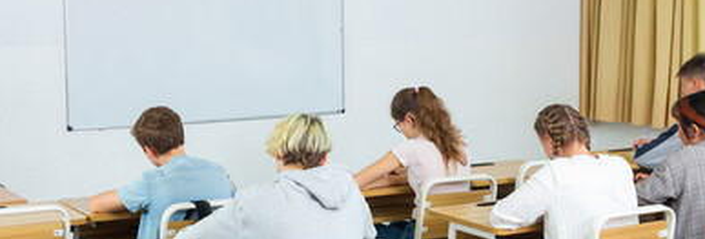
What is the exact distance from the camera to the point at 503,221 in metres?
3.70

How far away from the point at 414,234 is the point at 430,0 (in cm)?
288

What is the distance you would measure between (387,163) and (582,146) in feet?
3.44

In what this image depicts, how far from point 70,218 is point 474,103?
4001 mm

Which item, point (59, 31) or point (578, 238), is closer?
point (578, 238)

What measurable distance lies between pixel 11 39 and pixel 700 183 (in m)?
3.51

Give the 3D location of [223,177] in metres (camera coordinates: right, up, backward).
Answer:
(-0.44, -0.20, -3.88)

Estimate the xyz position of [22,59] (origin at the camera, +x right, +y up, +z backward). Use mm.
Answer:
(-1703, 311, -5825)

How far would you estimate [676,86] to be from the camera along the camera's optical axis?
6.97 m

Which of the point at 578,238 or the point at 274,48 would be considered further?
the point at 274,48

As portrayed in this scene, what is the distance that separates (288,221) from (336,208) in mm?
170

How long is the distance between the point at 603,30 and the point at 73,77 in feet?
11.6

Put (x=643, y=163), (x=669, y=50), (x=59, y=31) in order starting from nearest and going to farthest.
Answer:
(x=643, y=163)
(x=59, y=31)
(x=669, y=50)

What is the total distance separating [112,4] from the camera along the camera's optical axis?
6029 mm

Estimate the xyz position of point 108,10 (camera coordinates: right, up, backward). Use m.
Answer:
(-1.30, 0.58, -6.02)

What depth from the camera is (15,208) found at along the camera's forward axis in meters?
3.59

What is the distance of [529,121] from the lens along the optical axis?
7699 millimetres

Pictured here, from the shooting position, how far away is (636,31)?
7.26 m

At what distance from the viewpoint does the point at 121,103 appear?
6120 millimetres

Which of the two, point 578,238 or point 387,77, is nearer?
point 578,238

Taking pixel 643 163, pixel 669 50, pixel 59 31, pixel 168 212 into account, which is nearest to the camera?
pixel 168 212

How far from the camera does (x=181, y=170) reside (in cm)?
379

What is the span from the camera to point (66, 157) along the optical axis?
6038mm
